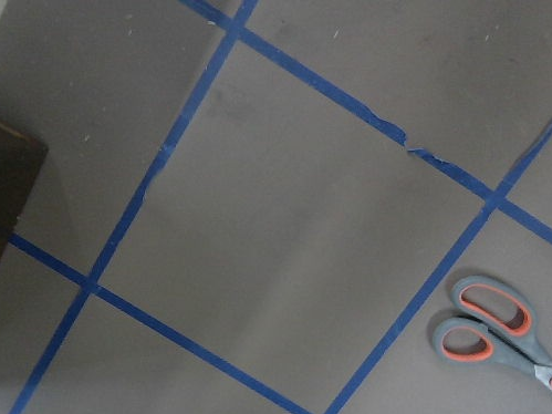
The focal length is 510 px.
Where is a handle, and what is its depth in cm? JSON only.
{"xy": [517, 331], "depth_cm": 41.8}
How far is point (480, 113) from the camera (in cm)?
38.5
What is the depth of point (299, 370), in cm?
44.7
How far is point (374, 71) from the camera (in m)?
0.383
